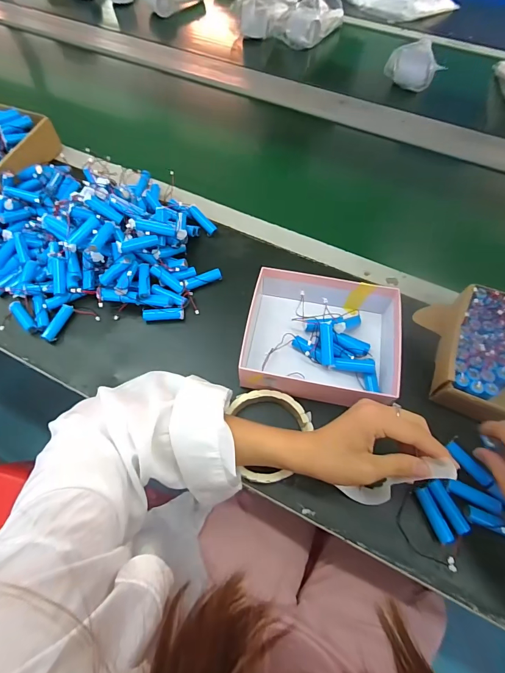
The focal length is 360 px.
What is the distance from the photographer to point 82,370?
1.402ft

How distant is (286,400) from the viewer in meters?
0.387

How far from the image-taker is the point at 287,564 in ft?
1.590

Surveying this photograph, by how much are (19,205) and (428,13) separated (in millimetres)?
1076

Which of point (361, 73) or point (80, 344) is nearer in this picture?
point (80, 344)

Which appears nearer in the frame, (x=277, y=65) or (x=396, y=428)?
(x=396, y=428)

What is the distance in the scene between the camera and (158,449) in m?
0.328

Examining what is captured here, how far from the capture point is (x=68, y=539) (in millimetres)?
227

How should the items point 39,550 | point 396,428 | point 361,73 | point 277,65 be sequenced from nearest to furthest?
point 39,550
point 396,428
point 277,65
point 361,73

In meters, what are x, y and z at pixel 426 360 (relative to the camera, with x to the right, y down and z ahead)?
(0.215, 0.030, 0.439)

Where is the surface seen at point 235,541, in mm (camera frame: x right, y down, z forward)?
(-24, 281, 486)

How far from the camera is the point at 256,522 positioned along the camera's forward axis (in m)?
0.494

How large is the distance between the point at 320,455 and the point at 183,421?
0.125 meters

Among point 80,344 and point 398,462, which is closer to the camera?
point 398,462

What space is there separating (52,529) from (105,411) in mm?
119

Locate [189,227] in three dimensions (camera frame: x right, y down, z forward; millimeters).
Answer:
(-88, -154, 499)

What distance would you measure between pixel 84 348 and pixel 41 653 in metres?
0.327

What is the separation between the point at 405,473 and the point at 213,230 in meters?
0.391

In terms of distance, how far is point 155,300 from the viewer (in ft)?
1.473

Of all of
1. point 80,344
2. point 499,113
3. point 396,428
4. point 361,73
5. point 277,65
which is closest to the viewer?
point 396,428

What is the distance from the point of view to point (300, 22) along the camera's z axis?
768 millimetres

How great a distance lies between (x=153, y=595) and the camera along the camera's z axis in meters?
0.237

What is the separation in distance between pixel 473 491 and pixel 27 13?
185.0 centimetres
